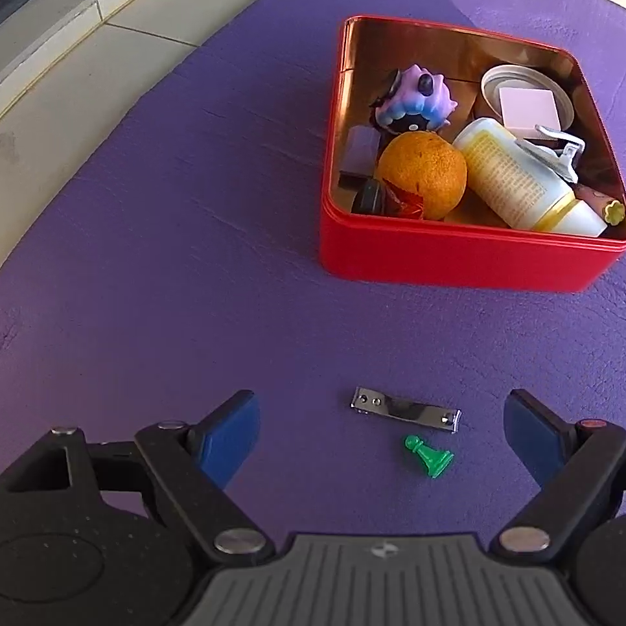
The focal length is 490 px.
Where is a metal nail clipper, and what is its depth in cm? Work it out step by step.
Location: (405, 409)
Opposite edges: (352, 398), (458, 422)
Span in pixels = √((458 − 352)² + (422 − 398)²) = 109 px
Physical span ≈ 5.7 cm
Distance = focal length × physical span / span in pixels = 490 × 5.7 / 109 = 25.6 cm
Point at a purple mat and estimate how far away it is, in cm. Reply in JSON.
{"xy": [129, 272], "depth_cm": 27.0}
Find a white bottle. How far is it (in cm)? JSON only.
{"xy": [525, 185], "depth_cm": 27.5}
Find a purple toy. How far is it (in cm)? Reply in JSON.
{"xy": [421, 97], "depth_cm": 28.8}
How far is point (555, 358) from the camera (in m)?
0.282
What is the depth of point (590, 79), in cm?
41.9
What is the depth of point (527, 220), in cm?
27.8
